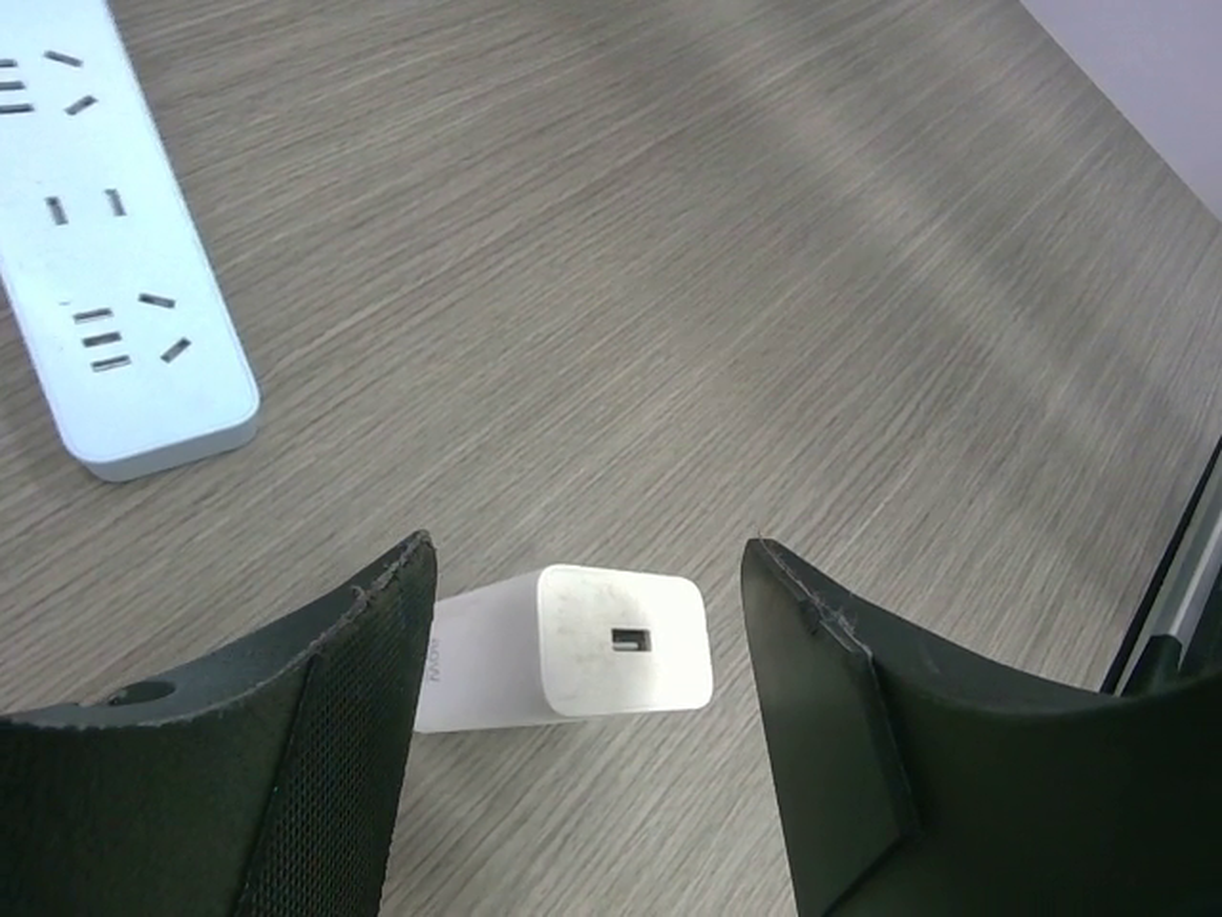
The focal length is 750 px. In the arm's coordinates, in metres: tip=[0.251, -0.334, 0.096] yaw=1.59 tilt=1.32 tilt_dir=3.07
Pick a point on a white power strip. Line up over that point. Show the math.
White power strip: pixel (134, 344)
Where the gripper would land: (573, 574)
Offset right in the picture: about -0.104 m
Offset up in the picture: about 0.058 m
Picture right, in the arm's axes = (cos(yaw), sin(yaw)) = (cos(1.59), sin(1.59)) = (-0.019, 1.000)
Picture up, in the arm's axes = (-sin(yaw), cos(yaw)) = (-1.000, -0.019)
Move = offset right * picture right + offset up * picture up = -0.104 * (-0.019, 1.000) + 0.058 * (-1.000, -0.019) = (-0.056, -0.105) m
New position = tip + move = (0.251, -0.334) + (-0.056, -0.105) = (0.195, -0.439) m
Length of the move = sqrt((-0.056)^2 + (-0.105)^2) = 0.119 m
Lined up before moving (within 0.02 m)? 0.119 >= 0.02, so no
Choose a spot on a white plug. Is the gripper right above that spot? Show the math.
White plug: pixel (558, 644)
Where the gripper would land: (573, 574)
Offset right in the picture: about -0.003 m
Offset up in the picture: about -0.015 m
Picture right, in the arm's axes = (cos(yaw), sin(yaw)) = (cos(1.59), sin(1.59)) = (-0.019, 1.000)
Picture up, in the arm's axes = (-sin(yaw), cos(yaw)) = (-1.000, -0.019)
Move = offset right * picture right + offset up * picture up = -0.003 * (-0.019, 1.000) + (-0.015) * (-1.000, -0.019) = (0.015, -0.003) m
New position = tip + move = (0.251, -0.334) + (0.015, -0.003) = (0.266, -0.337) m
Length of the move = sqrt(0.015^2 + (-0.003)^2) = 0.015 m
Lined up (within 0.02 m)? 0.015 < 0.02, so yes
